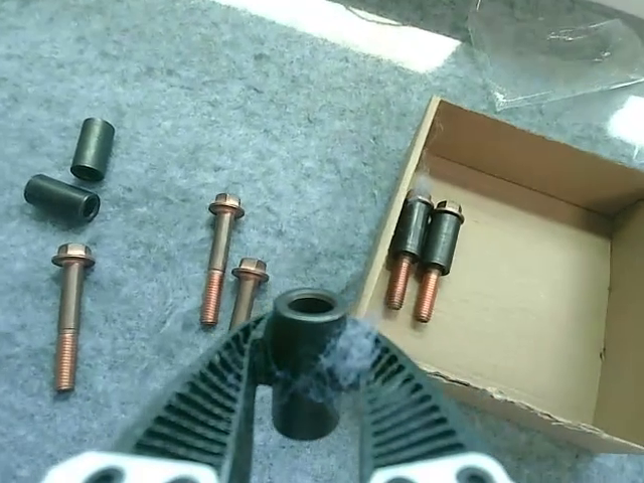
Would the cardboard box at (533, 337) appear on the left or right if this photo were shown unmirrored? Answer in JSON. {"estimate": "right"}
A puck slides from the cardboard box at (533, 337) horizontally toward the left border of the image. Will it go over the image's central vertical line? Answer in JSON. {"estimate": "yes"}
